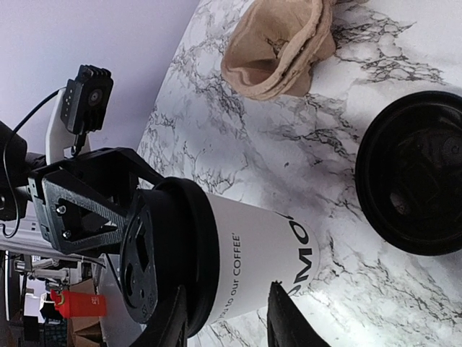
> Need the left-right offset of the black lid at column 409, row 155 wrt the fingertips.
right by 11.2 cm
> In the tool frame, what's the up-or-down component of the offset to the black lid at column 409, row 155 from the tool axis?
up by 4.2 cm
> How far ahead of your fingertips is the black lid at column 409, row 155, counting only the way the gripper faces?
about 5.3 cm
